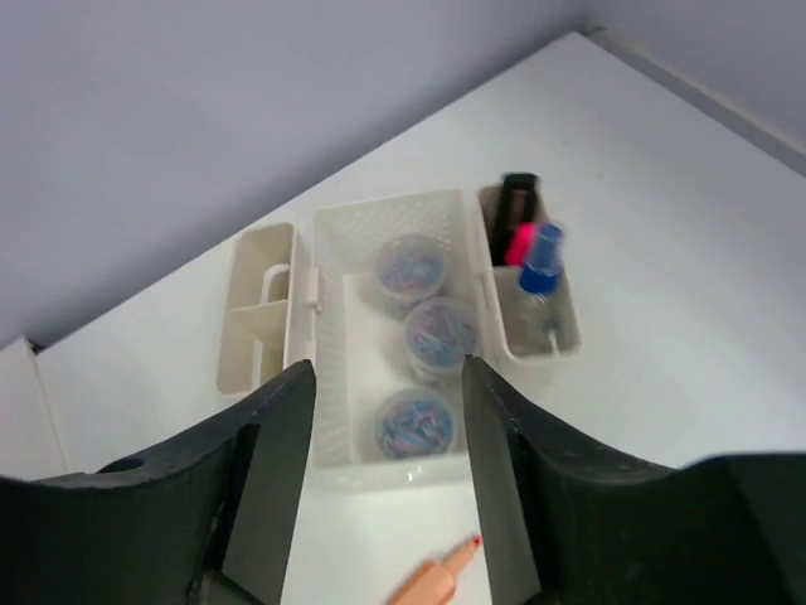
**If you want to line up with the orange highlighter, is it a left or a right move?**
right

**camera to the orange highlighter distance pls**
32.9 cm

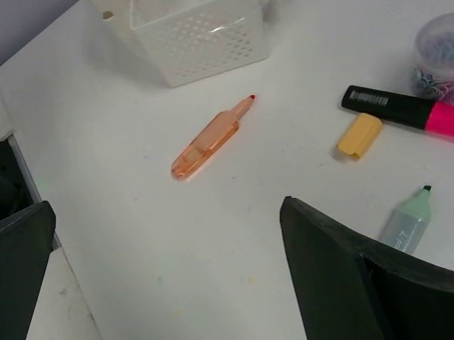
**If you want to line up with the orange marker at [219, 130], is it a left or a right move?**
right

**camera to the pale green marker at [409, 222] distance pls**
29.6 cm

